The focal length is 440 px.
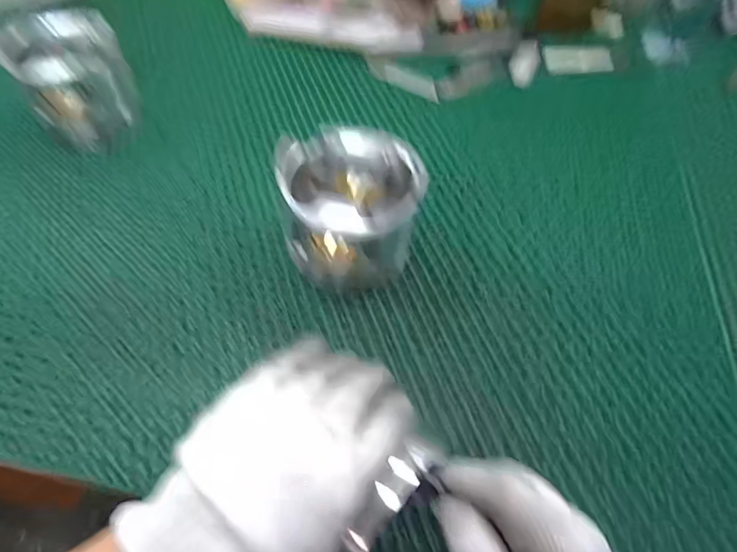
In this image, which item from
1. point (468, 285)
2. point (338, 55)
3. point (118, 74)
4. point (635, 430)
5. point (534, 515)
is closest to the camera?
point (534, 515)

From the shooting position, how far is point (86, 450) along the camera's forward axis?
11.79 inches

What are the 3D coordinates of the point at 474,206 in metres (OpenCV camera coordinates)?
(0.105, -0.070, 0.465)

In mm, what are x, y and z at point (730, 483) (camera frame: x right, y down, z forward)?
(250, 147, 334)

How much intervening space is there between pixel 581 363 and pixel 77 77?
555mm

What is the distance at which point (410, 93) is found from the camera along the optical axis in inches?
21.74

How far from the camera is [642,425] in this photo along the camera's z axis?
1.156ft

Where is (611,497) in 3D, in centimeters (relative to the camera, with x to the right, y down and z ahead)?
(16.8, 15.6, 32.3)

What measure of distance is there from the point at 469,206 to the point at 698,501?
0.293 metres

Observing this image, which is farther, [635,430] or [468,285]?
[468,285]

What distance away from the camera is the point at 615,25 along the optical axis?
63.9 centimetres

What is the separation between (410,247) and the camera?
1.390 ft

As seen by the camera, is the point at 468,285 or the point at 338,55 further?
the point at 338,55

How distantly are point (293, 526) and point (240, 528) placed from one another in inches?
0.84

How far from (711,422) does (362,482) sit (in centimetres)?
30.7

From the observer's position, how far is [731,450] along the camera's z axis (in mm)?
345

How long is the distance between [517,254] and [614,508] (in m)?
0.217

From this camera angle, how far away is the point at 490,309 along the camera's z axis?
39.8cm

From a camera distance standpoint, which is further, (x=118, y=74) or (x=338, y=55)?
(x=338, y=55)

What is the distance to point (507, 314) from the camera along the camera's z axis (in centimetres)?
39.7

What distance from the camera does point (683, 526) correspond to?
1.041ft

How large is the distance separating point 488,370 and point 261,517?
24.4cm

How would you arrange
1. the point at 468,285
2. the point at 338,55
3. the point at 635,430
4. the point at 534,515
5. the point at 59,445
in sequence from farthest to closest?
the point at 338,55 > the point at 468,285 > the point at 635,430 > the point at 59,445 > the point at 534,515
